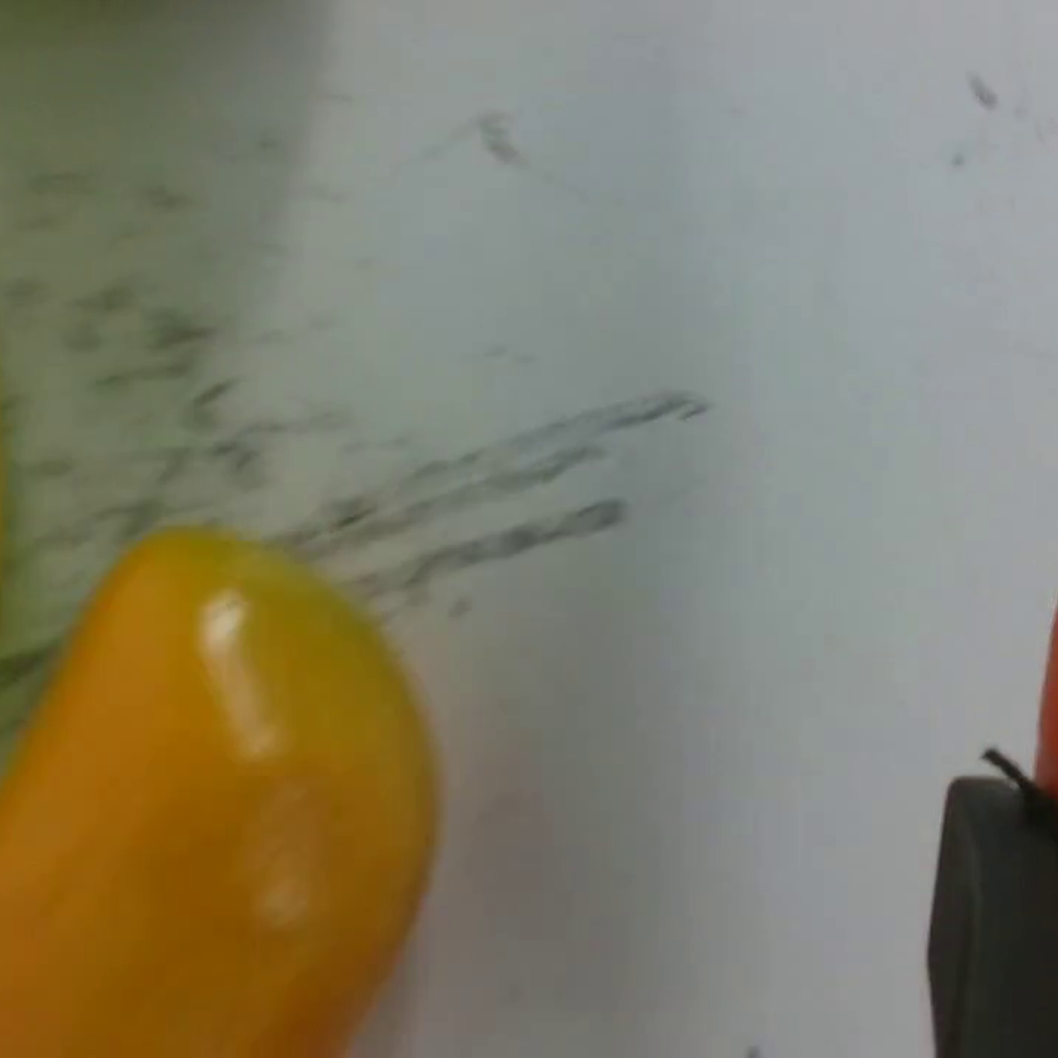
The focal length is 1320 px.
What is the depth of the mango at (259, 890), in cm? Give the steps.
Actual span ~ 5.9 cm
Edge pixels: (15, 757), (392, 963)
Span in the image = sqrt((392 - 15)**2 + (963 - 757)**2) = 430 px
Distance = focal length * actual span / span in the image = 1320 * 5.9 / 430 = 18.1 cm
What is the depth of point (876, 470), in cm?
20.0
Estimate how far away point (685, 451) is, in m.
0.204
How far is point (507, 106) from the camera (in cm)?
19.6
